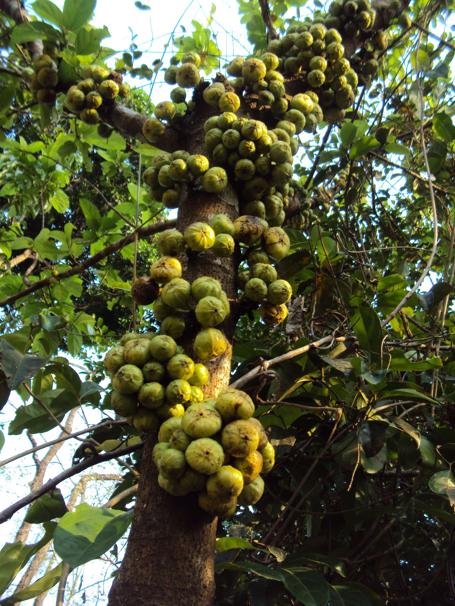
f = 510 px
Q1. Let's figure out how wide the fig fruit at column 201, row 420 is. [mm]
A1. about 36 mm

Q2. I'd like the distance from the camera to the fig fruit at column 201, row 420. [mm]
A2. about 475 mm

